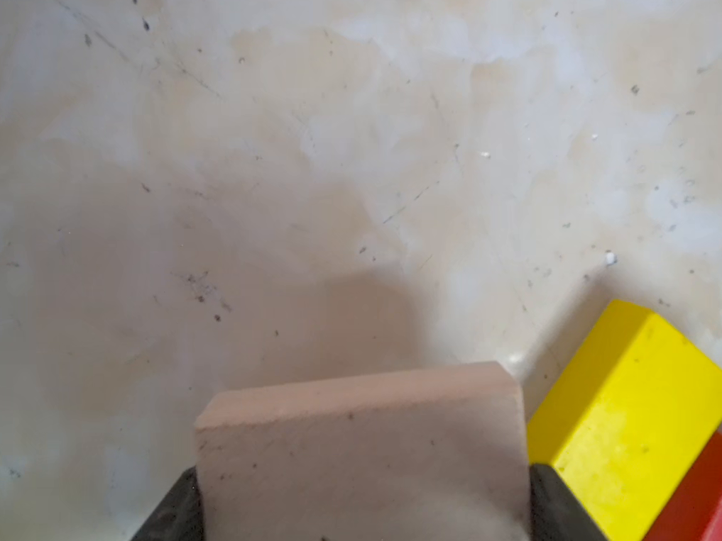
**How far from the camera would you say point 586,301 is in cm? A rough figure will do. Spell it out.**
Twelve centimetres

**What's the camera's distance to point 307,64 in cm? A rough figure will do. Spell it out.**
Eleven centimetres

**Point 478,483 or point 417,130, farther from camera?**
Point 417,130

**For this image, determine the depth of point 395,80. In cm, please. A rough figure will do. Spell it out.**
Eleven centimetres

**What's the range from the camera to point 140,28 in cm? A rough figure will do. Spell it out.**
Ten centimetres

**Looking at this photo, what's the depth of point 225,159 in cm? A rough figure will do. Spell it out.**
Eleven centimetres

